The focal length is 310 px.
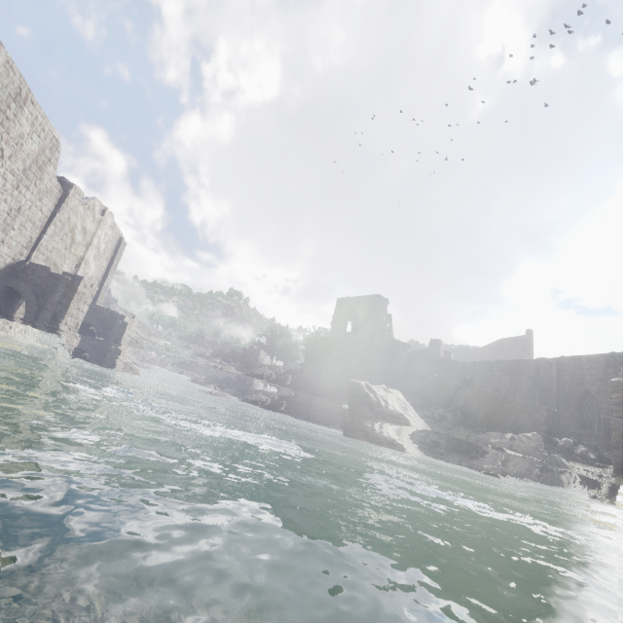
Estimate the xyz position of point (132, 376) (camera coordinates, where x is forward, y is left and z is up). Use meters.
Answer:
(17.36, 9.95, -3.61)

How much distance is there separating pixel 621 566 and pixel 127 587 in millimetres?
10057

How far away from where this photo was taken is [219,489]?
535 cm

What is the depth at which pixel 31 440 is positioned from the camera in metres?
4.33

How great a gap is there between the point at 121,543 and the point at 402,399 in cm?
1587

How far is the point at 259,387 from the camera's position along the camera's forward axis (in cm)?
3809

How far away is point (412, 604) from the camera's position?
3.62 m

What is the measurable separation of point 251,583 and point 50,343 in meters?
8.83

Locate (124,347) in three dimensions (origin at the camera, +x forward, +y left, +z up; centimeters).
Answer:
(2634, 1585, -300)

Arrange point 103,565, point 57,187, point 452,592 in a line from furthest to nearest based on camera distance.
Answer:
point 57,187 > point 452,592 > point 103,565

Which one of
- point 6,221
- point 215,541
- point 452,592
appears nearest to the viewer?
point 215,541

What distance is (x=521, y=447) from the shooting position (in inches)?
558

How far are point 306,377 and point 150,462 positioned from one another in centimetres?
3296

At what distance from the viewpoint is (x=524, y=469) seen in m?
12.2

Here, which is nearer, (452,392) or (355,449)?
(355,449)

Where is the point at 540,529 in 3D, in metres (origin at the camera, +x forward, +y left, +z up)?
(8.03, -5.91, -5.61)

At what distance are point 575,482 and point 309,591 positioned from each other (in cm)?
1014

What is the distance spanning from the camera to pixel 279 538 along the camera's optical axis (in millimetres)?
4297

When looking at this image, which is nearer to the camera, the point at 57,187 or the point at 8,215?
the point at 8,215

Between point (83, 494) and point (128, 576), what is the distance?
1471 millimetres

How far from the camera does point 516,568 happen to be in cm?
574

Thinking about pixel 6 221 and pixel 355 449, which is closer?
pixel 355 449

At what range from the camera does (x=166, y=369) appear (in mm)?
28984
